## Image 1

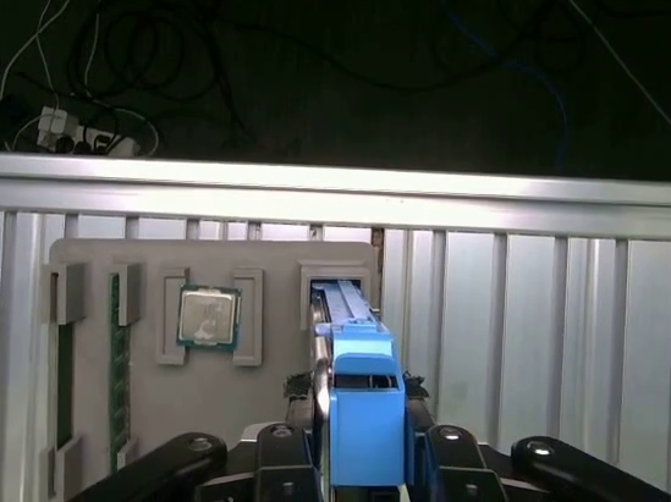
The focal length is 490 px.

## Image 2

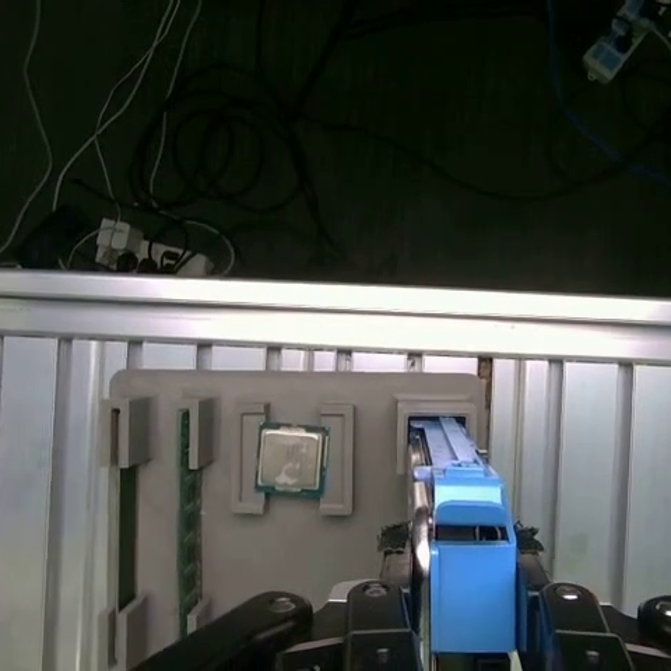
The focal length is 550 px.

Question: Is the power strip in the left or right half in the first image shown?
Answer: left

